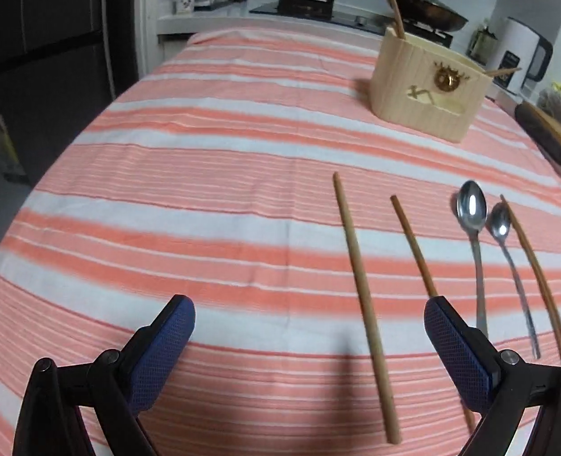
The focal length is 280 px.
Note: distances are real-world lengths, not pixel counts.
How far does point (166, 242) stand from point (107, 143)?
17.3cm

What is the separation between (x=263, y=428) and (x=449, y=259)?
200 millimetres

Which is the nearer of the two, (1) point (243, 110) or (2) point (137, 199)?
(2) point (137, 199)

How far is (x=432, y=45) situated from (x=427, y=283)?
405mm

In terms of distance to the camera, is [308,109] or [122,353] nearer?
[122,353]

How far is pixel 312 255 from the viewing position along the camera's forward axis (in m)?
0.202

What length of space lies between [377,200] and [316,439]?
0.207 m

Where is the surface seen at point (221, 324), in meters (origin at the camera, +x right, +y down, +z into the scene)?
(-0.038, 0.060, 0.163)

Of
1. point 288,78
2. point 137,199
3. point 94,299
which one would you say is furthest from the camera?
point 288,78

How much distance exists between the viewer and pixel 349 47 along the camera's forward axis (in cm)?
54.0

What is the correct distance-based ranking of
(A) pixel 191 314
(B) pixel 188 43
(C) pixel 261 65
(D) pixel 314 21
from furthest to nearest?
(D) pixel 314 21
(B) pixel 188 43
(C) pixel 261 65
(A) pixel 191 314

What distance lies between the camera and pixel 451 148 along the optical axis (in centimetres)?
33.8

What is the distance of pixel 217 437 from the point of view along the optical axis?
0.118 metres

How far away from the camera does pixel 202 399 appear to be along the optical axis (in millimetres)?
132

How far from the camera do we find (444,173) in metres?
0.291

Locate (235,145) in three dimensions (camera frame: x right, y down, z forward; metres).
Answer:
(-0.048, -0.086, 0.278)

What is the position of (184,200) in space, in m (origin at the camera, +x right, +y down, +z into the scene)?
(-0.081, -0.023, 0.224)

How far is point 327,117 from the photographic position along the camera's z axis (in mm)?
335

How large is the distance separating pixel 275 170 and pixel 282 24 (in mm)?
540

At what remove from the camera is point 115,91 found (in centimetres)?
66.7

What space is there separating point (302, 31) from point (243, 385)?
2.365 ft

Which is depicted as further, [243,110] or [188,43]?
[188,43]

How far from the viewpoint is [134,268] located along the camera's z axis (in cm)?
17.9
